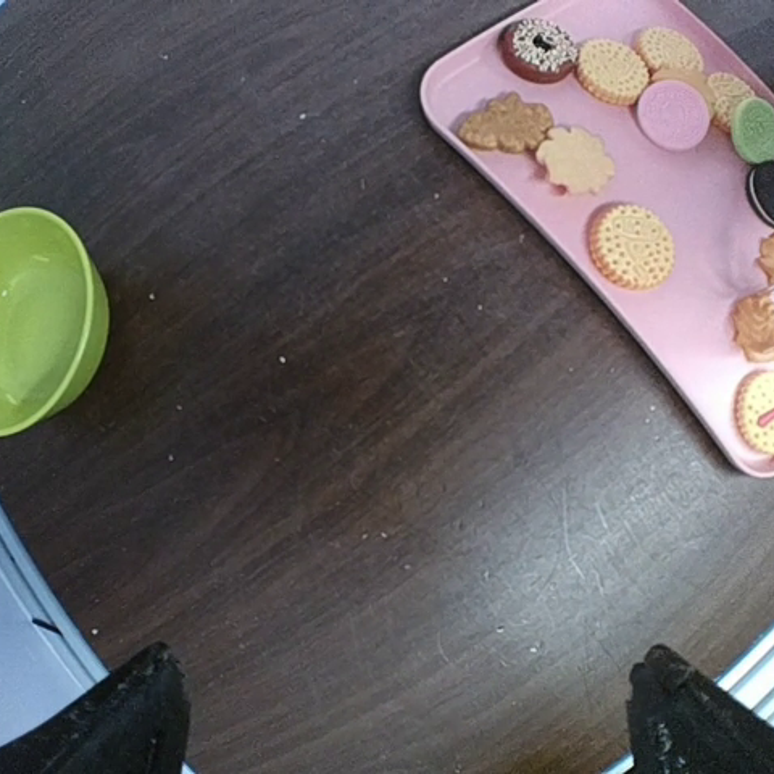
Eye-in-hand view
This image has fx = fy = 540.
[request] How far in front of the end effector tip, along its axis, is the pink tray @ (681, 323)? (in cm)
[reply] Estimated 20.4 cm.
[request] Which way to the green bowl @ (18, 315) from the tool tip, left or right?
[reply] Going by the photo, left.
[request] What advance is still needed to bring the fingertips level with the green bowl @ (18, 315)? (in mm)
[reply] That'd be 183 mm.
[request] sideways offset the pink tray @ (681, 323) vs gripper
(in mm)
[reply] Approximately 150 mm right.
